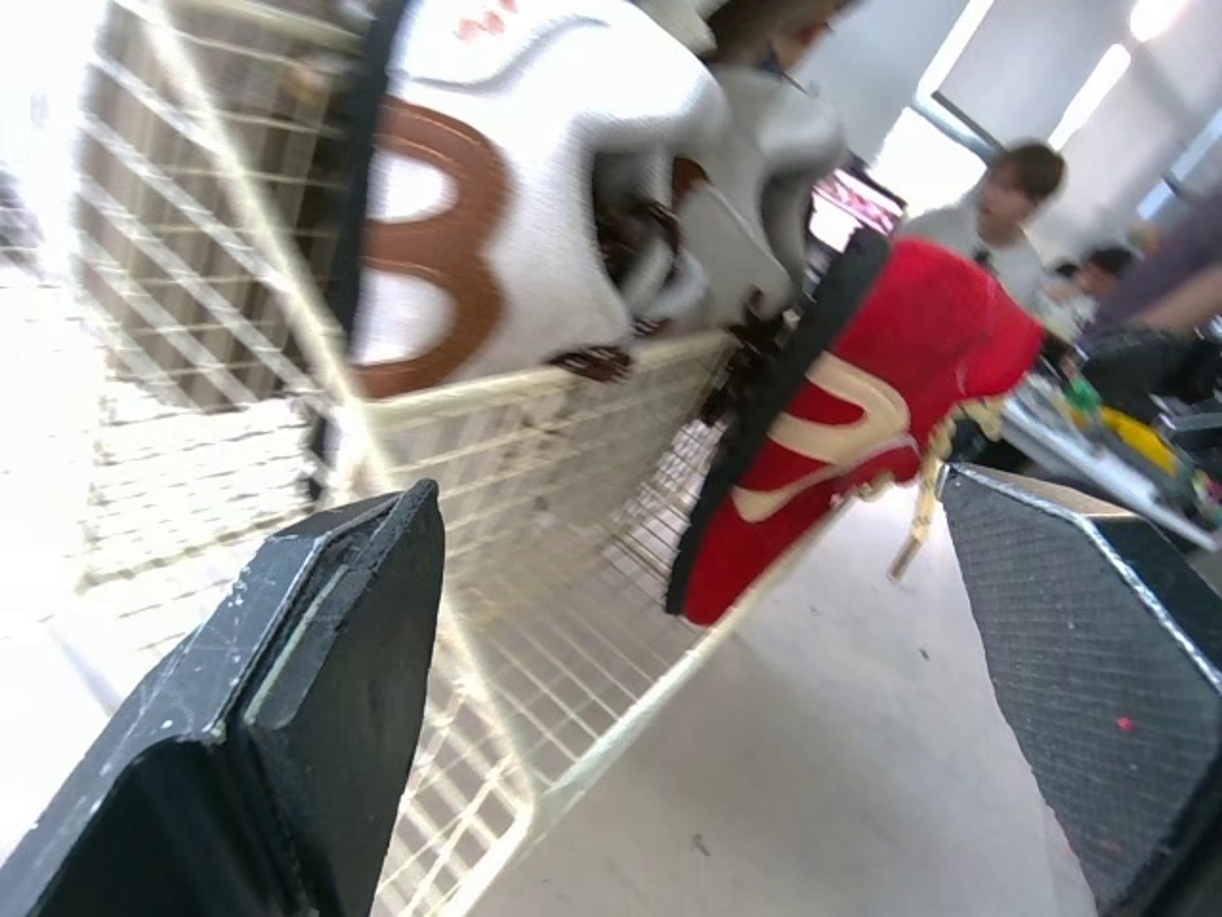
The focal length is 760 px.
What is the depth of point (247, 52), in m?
0.157
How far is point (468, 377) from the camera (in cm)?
17.5
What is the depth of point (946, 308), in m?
0.229
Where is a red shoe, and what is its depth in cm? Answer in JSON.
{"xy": [850, 419], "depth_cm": 24.1}
